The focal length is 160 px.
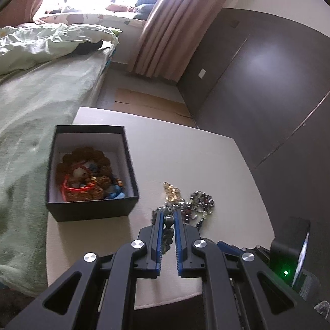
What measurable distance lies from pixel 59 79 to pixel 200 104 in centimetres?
116.1

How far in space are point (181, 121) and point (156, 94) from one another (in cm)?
42.1

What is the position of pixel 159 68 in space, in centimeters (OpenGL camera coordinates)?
(-6.7, 104.2, -145.3)

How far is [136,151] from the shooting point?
0.29m

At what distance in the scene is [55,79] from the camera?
0.33 meters

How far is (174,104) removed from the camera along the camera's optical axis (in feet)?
4.64

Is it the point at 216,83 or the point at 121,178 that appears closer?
the point at 121,178

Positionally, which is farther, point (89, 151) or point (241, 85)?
point (241, 85)

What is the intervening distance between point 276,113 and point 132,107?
3.244ft

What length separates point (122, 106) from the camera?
110.7 cm

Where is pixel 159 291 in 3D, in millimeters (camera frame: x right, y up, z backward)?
(-8, -162, -151)

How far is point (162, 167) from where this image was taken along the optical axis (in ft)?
0.95

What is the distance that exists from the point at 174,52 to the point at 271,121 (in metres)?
1.26

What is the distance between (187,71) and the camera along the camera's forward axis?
1.51 m

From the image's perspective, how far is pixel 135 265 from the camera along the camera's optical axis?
64 mm

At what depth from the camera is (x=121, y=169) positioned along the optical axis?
0.703ft

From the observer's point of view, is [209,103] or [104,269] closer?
[104,269]
